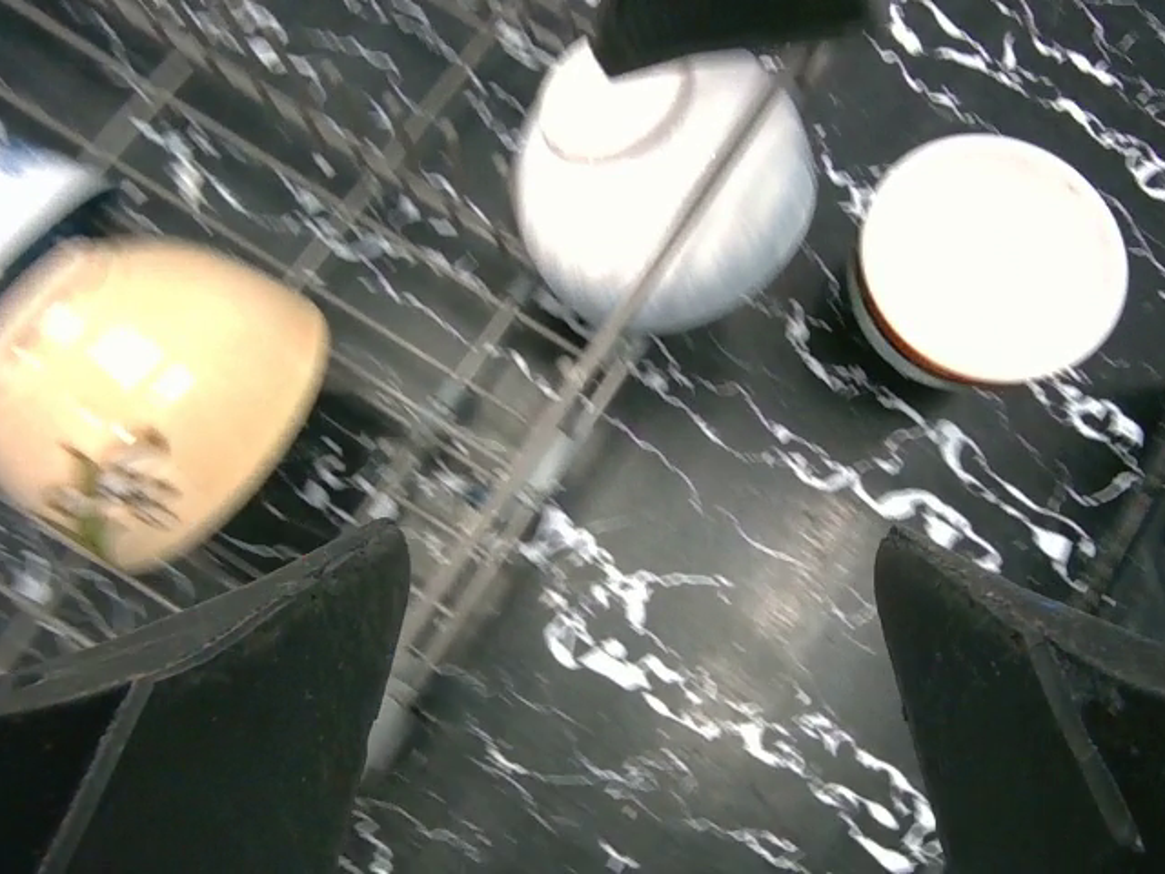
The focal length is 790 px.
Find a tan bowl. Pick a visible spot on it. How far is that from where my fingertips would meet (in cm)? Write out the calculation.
Where the fingertips would meet: pixel (639, 538), depth ≈ 14.9 cm
Tan bowl: pixel (142, 359), depth ≈ 23.2 cm
Forward = object depth − fingertip depth = 23.2 − 14.9 = 8.3 cm
Right of the fingertips ≈ -14.9 cm
Down from the fingertips ≈ -4.3 cm
Straight-line distance = √(forward² + right² + down²) = √(8.3² + (-14.9)² + (-4.3)²) = 17.6 cm
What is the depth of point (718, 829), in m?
0.364
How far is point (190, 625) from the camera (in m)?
0.093
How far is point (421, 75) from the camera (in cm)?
41.3
